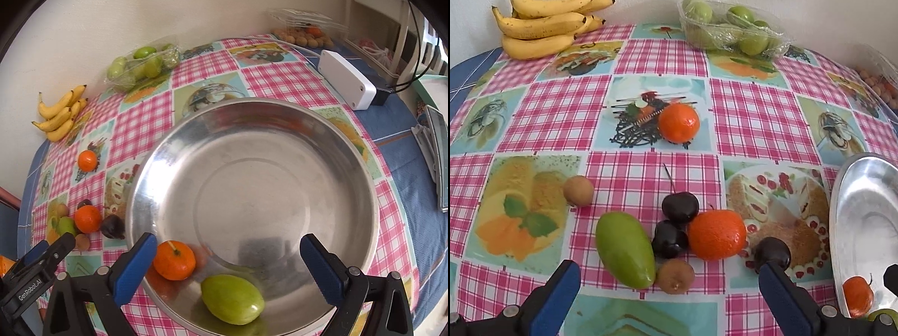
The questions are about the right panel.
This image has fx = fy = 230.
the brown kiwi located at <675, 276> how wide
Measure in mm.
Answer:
Best guess: 26 mm.
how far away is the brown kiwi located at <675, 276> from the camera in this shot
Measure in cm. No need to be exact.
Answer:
14 cm from the camera.
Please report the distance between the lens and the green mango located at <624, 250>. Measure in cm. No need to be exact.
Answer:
The camera is 14 cm from the green mango located at <624, 250>.
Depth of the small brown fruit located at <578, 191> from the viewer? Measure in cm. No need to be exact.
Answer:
Its depth is about 17 cm.
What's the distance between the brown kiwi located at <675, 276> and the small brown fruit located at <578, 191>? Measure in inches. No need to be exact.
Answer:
I get 4 in.
